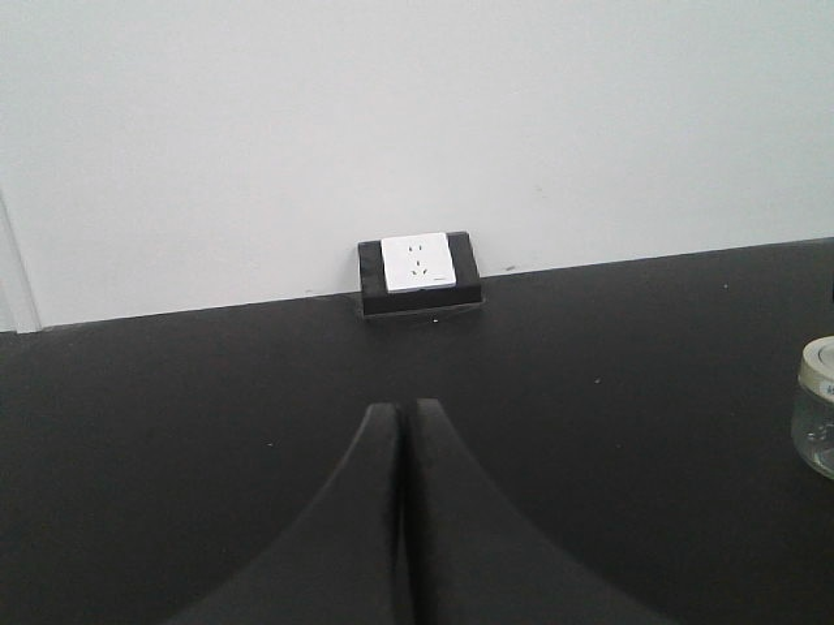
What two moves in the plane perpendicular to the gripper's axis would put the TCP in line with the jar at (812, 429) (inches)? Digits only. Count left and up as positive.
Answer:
[-10.6, -6.8]
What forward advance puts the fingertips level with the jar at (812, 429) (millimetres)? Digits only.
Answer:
253
